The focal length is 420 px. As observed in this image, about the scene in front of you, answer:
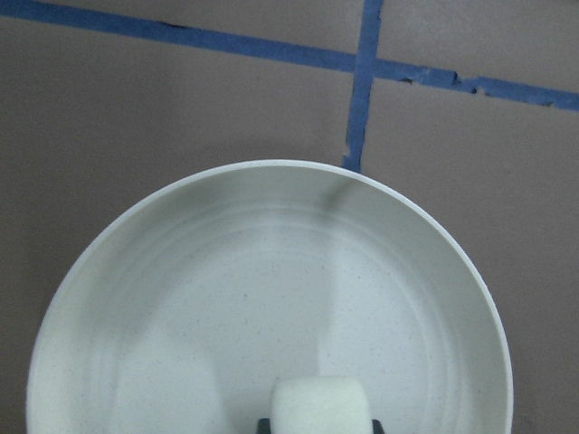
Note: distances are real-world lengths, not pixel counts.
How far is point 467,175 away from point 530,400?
11.6 cm

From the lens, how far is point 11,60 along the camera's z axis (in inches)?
7.77

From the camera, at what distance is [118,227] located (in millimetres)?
174

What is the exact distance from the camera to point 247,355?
0.640 ft

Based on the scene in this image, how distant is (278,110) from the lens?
206mm

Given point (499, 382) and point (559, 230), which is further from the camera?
point (559, 230)

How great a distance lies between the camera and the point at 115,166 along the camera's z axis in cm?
19.9

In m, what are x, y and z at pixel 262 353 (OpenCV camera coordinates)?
(-0.013, 0.063, 0.196)

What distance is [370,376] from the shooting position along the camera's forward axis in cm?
19.9

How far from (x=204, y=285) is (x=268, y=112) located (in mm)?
89

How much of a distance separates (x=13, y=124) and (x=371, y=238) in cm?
17.6

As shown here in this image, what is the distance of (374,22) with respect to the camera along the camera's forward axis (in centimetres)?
21.3

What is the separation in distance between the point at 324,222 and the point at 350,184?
0.02 m

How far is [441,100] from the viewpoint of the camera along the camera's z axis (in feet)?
0.70

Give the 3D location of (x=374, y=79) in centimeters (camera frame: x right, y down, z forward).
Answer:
(4.3, -7.0, 21.1)

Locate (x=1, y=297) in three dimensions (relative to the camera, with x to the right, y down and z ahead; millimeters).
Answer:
(-132, 36, 191)

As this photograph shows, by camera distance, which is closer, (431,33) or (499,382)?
(499,382)

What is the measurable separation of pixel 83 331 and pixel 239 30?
15.7 cm

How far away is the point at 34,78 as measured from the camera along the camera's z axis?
0.20 metres

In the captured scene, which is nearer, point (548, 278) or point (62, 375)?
point (62, 375)

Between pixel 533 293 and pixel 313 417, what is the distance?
0.431 feet
